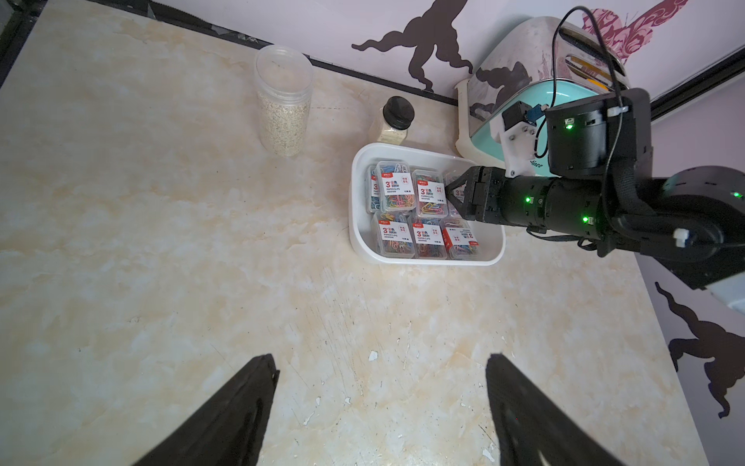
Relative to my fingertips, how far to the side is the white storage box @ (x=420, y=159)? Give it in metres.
0.072 metres right to line up with the white storage box @ (x=420, y=159).

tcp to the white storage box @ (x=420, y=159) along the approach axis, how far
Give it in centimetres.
34.2 centimetres from the fingertips.

